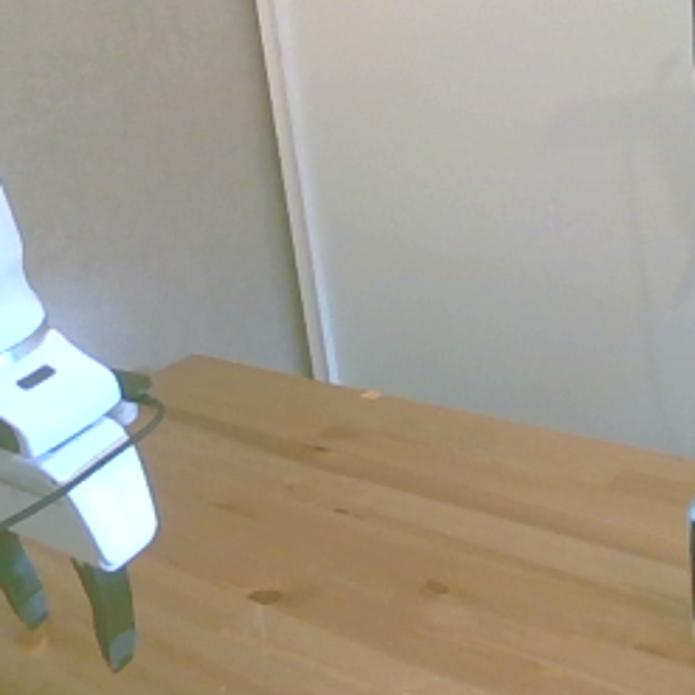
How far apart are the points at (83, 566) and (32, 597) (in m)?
0.111
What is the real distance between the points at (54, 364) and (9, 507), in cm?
10.2
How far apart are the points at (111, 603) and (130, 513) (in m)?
0.084
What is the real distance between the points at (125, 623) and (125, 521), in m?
0.102
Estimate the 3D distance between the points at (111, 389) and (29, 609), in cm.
21.3
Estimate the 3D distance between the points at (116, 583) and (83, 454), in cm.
10.8
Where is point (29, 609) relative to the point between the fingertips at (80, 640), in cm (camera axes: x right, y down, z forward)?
-3.7, -1.4, 1.6
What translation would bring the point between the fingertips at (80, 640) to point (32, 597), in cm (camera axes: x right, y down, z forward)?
-3.5, -2.1, 1.7
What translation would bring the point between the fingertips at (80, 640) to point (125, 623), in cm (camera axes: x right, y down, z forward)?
3.7, -2.5, -4.1
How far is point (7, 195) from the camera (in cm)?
60.6
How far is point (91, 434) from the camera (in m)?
0.597
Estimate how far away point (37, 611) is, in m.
0.725
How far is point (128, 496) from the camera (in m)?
0.599
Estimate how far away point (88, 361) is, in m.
0.617
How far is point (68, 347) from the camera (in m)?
0.629
